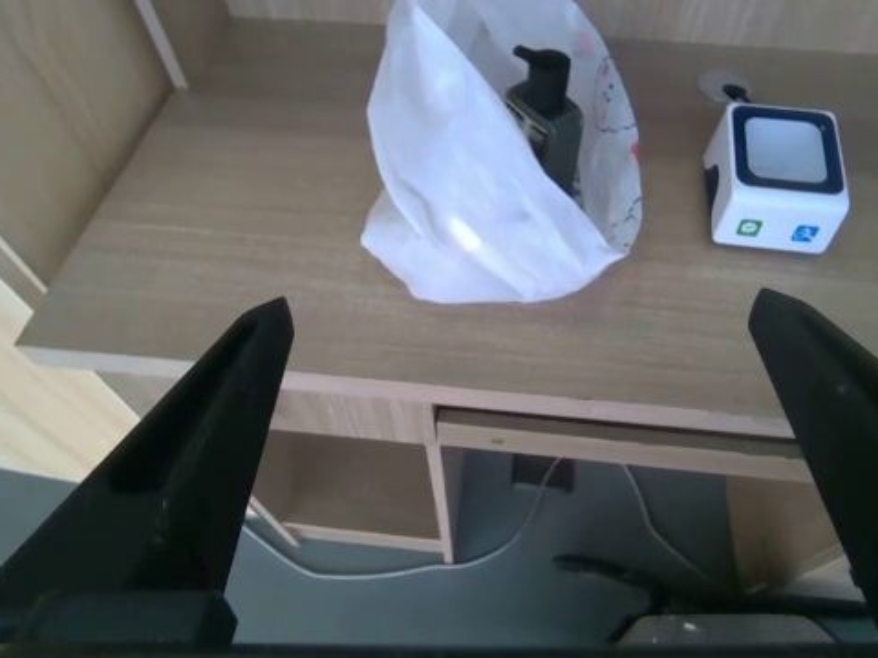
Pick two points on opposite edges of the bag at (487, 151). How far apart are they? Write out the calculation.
Physical size ≈ 21.2 cm
Endpoints: (374, 151), (635, 151)
Size in the image = 635 − 374 = 261 px
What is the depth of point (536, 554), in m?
1.04
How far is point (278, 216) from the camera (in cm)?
52.4
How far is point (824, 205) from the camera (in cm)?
46.3
